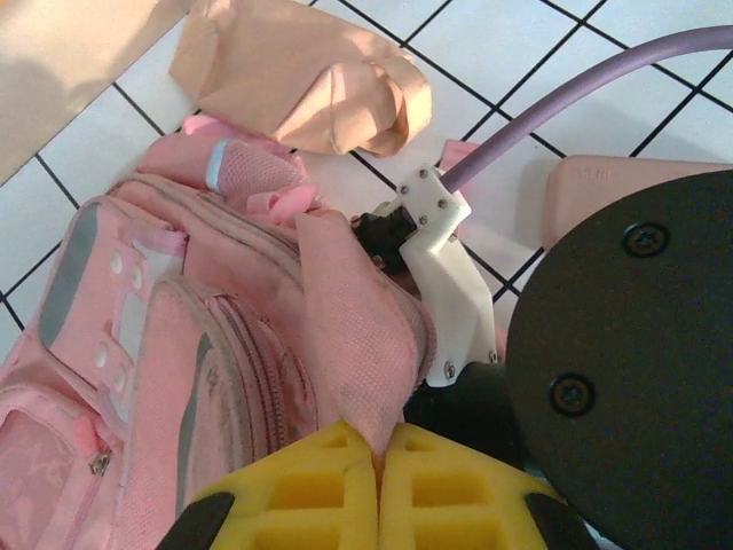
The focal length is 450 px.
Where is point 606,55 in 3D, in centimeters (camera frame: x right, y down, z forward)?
(18.6, -17.1, 34.5)

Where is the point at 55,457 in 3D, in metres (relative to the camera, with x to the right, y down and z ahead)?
(-0.197, 0.115, 0.285)

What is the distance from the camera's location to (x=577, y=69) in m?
0.347

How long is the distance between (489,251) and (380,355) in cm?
25.4

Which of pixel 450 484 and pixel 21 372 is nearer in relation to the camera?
pixel 450 484

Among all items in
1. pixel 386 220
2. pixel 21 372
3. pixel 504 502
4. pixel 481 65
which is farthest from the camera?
pixel 481 65

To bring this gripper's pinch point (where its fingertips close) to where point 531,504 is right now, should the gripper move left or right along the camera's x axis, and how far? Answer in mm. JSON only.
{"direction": "right", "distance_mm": 21}

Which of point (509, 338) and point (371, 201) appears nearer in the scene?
point (509, 338)

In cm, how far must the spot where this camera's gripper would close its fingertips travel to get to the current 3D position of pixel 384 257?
8.5

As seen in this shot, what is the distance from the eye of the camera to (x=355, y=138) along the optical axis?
1.098ft

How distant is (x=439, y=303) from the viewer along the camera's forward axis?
0.510ft

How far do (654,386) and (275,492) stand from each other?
0.056m

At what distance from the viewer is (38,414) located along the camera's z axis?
0.288m

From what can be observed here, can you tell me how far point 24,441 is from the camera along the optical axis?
0.958 feet

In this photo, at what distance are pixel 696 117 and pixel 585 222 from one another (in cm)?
33.1

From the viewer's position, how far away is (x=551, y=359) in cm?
7.2

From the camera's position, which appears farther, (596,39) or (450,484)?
(596,39)

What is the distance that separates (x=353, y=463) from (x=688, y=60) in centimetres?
40.2

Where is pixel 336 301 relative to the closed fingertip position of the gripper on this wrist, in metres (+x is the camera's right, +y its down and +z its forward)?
(-0.007, -0.029, 0.001)

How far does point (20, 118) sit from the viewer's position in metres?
0.398

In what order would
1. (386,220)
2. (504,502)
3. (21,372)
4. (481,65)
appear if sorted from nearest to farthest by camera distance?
(504,502) → (386,220) → (21,372) → (481,65)

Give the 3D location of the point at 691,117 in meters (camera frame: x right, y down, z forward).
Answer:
(0.234, -0.114, 0.321)

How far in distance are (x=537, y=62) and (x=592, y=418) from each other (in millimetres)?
361

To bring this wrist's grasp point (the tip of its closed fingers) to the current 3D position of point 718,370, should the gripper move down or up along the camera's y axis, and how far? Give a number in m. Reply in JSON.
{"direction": "up", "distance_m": 0.022}

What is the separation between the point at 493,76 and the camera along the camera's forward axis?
358mm

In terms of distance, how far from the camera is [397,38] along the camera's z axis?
15.11 inches

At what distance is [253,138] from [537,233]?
0.226m
